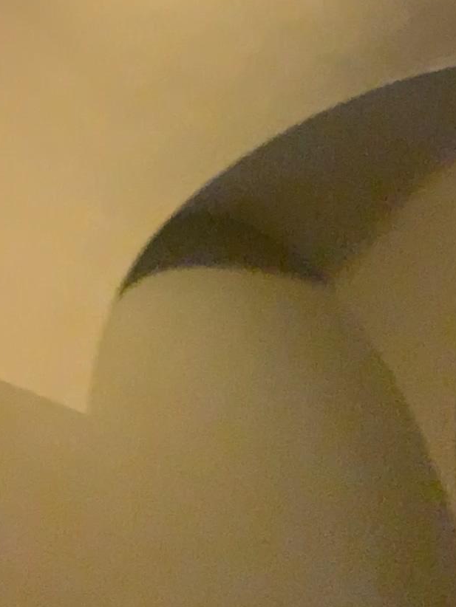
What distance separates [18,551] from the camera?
10.9 ft

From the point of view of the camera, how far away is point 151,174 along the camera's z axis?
410 cm

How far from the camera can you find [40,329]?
373 centimetres

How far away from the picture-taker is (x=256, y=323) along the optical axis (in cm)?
501

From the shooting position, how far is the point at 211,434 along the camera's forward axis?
4378 millimetres

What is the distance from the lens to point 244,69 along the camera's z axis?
13.6 feet

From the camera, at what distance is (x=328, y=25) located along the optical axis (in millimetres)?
4180

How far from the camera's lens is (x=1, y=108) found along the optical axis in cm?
359
